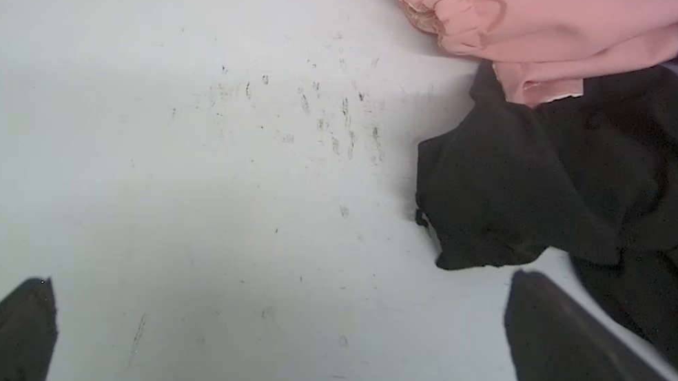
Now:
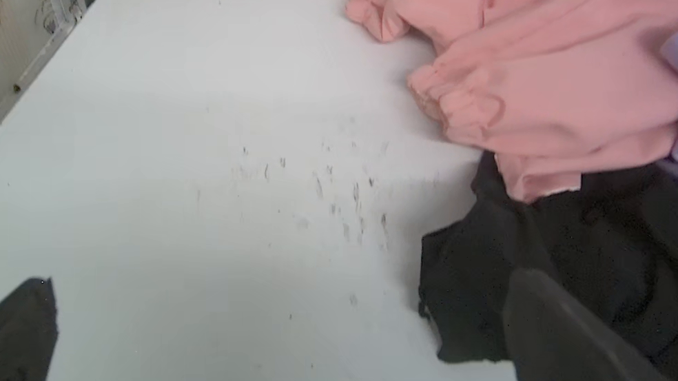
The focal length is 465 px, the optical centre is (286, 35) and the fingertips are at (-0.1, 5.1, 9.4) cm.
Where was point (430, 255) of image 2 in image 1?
[428, 161]
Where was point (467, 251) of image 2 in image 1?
[469, 150]
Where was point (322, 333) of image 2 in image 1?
[311, 246]
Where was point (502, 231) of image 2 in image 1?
[506, 131]
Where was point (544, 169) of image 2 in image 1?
[546, 75]
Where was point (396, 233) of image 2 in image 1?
[389, 145]
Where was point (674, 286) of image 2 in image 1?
out of view
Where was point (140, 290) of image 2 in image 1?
[109, 212]
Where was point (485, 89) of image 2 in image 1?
out of view
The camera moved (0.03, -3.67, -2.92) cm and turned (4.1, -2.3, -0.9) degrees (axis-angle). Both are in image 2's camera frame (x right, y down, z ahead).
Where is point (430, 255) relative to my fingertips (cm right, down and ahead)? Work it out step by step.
In image 1: (428, 161)
Lens distortion: small, but non-square pixels can throw off triangulation
Estimated depth ≈ 25.9 cm
Right of the camera ≈ 8.1 cm
Down from the camera ≈ 11.5 cm
Offset = (right, down, depth) - fingertips = (8.1, 11.5, 25.9) - (-0.1, 5.1, 9.4) = (8.2, 6.4, 16.5) cm
Between the fingers? no
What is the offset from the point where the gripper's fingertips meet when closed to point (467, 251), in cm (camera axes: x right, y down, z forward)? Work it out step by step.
In image 1: (469, 150)
Lens distortion: small, but non-square pixels can throw off triangulation
Estimated depth ≈ 24.1 cm
Right of the camera ≈ 9.4 cm
Down from the camera ≈ 10.5 cm
Offset = (right, down, depth) - fingertips = (9.4, 10.5, 24.1) - (-0.1, 5.1, 9.4) = (9.5, 5.4, 14.7) cm
Between the fingers? no
